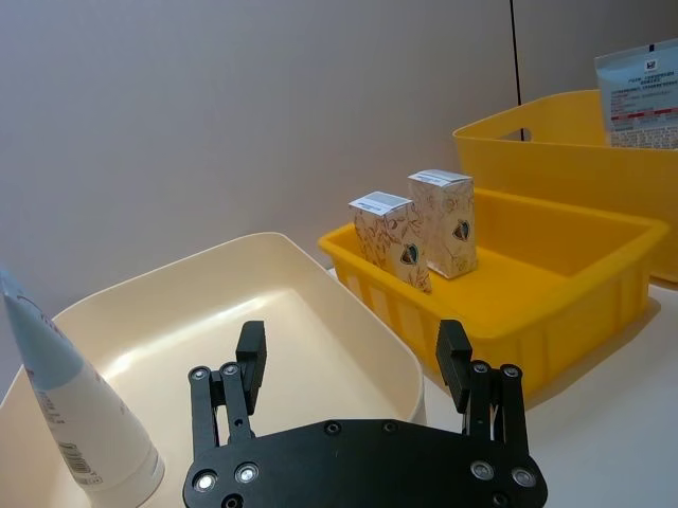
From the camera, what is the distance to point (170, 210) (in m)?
0.441

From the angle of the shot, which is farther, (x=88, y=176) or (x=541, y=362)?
(x=88, y=176)

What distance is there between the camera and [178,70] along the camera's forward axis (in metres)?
0.403

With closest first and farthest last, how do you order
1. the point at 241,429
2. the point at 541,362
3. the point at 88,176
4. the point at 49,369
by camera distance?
the point at 241,429 < the point at 49,369 < the point at 541,362 < the point at 88,176

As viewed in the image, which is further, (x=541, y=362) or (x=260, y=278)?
(x=260, y=278)

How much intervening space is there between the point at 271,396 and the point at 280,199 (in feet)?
0.757

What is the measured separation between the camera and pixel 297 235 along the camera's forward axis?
506 millimetres

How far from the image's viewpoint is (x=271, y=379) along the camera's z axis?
0.360m

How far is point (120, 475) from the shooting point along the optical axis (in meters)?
0.263

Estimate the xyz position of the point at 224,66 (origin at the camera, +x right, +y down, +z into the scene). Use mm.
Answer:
(-115, -191, 417)

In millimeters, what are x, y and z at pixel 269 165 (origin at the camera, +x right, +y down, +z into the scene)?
(-76, -101, 467)

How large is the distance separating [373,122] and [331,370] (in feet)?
0.985

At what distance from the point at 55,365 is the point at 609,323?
1.151 feet

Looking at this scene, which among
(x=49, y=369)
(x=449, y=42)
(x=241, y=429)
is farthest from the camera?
(x=449, y=42)

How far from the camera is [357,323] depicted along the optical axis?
0.304 m

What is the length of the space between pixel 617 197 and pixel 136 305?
0.469 metres

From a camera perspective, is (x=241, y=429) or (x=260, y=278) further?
(x=260, y=278)

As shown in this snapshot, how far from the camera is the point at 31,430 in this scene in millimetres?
301

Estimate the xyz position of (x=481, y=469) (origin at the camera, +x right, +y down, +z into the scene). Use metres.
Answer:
(0.040, 0.060, 0.115)

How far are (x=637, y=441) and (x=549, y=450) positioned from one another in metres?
0.047

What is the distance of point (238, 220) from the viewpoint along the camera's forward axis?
47.3cm

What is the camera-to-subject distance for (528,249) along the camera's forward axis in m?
0.409

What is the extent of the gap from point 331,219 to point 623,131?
30.9 cm
